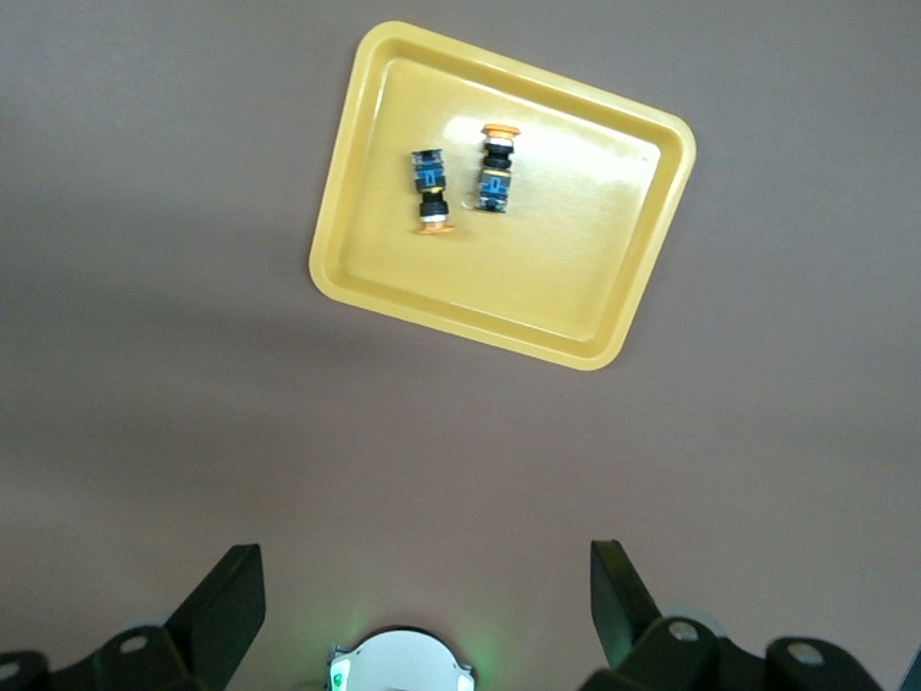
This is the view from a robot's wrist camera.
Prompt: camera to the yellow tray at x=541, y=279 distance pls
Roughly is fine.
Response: Somewhere near 0.59 metres.

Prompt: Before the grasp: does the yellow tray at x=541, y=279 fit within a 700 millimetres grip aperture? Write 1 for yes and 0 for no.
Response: 1

